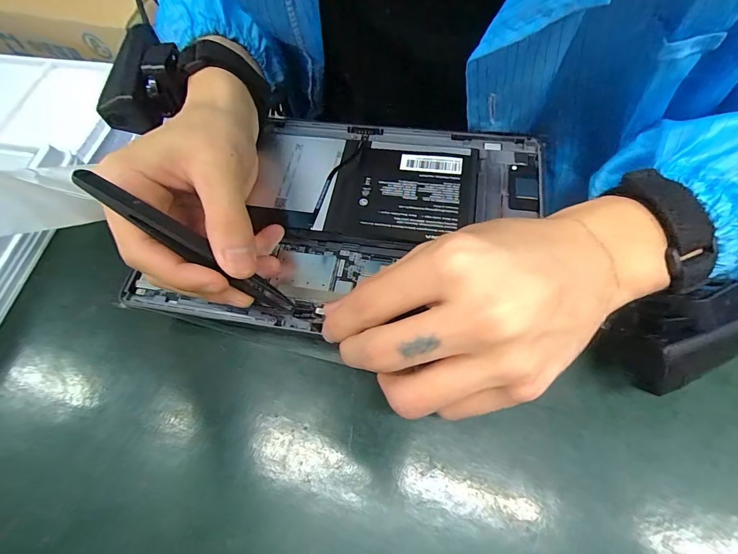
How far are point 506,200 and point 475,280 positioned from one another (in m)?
0.14

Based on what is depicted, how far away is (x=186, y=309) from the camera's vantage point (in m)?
0.23

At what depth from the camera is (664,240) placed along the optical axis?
0.588ft

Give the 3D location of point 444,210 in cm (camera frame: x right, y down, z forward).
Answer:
(5.1, -4.5, 25.3)

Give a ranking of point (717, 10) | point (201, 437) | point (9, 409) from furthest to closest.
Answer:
1. point (201, 437)
2. point (9, 409)
3. point (717, 10)

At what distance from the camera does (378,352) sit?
0.16 meters

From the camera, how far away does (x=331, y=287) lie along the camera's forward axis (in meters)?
0.23

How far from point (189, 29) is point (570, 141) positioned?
0.919ft

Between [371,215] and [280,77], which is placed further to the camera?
[280,77]

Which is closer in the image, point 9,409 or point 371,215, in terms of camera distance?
point 371,215

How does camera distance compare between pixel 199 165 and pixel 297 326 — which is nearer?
pixel 199 165

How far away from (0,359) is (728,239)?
0.46 m

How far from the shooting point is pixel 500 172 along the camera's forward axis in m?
0.27

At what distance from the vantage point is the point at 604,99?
23.7cm

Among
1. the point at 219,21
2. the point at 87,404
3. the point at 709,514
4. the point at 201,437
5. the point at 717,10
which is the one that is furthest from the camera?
the point at 201,437

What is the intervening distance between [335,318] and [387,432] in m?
0.08

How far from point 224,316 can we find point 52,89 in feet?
2.06

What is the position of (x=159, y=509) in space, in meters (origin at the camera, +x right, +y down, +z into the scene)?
(-0.221, 0.246, 0.401)

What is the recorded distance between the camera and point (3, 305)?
26.9cm

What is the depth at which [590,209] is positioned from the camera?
185mm

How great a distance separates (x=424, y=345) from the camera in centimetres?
14.7

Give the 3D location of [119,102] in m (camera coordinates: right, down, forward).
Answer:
(-0.152, -0.107, 0.228)

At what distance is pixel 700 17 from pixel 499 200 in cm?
12.4
